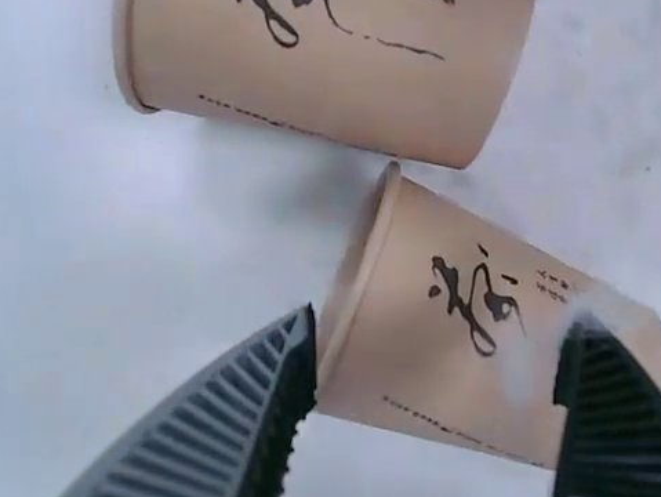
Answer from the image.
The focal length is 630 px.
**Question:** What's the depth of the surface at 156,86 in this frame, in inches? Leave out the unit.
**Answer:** 6

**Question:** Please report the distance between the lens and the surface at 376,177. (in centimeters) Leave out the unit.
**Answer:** 20

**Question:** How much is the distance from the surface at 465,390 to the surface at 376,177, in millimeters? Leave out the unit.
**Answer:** 81

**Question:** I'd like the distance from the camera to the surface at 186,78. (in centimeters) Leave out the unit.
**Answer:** 14

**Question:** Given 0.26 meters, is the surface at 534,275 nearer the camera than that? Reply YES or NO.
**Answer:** YES.

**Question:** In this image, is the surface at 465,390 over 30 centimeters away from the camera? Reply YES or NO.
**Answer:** NO.

